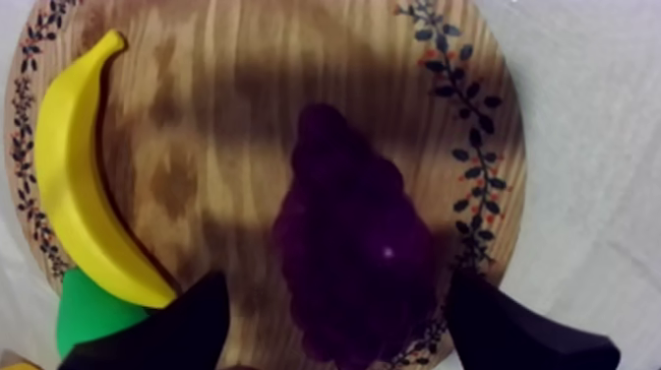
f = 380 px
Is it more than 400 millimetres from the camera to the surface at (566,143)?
Nope
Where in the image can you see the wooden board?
(221,107)
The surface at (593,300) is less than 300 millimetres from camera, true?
Yep
